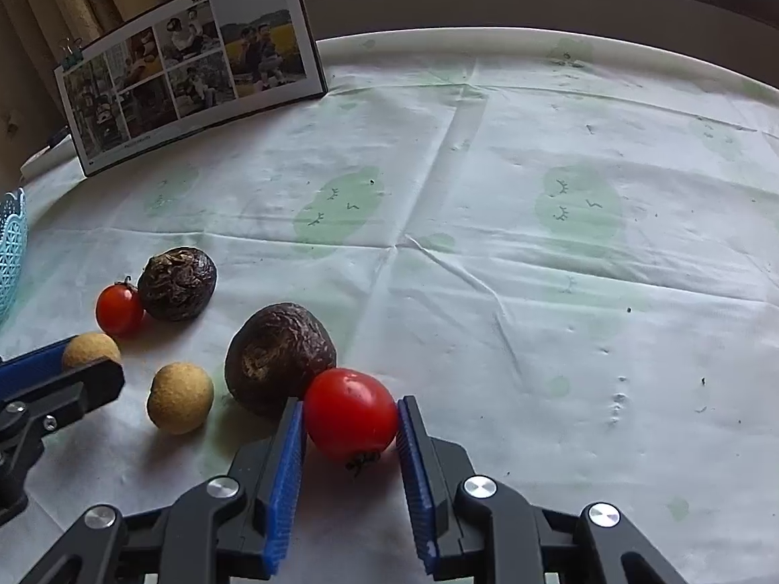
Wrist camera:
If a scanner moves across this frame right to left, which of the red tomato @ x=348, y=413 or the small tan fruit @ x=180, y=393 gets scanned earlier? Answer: the red tomato
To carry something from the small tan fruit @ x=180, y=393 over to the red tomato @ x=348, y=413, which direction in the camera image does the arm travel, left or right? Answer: right
